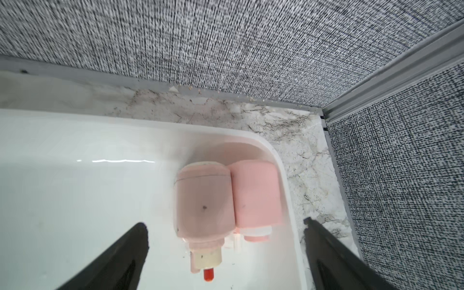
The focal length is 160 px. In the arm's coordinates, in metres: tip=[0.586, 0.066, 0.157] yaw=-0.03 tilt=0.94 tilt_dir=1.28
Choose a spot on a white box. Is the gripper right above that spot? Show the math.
White box: pixel (286, 196)
Going straight down, the gripper lands at: (208, 229)
Offset right in the image ≈ 0.095 m
Offset up in the image ≈ 0.032 m
Image right, in the arm's axes = (cos(yaw), sin(yaw)) = (cos(-0.03), sin(-0.03)) = (1.000, -0.030)
Image up, in the arm's axes = (-sin(yaw), cos(yaw)) = (0.030, 1.000)
Move = offset right · image right + offset up · image up = 0.095 · (1.000, -0.030) + 0.032 · (0.030, 1.000) = (0.096, 0.029) m
Target = tip + move = (0.586, 0.066) + (0.096, 0.029) = (0.682, 0.095) m
Length of the move = √(0.096² + 0.029²) = 0.100 m
Lined up (within 0.02 m)? 0.100 ≥ 0.02, so no
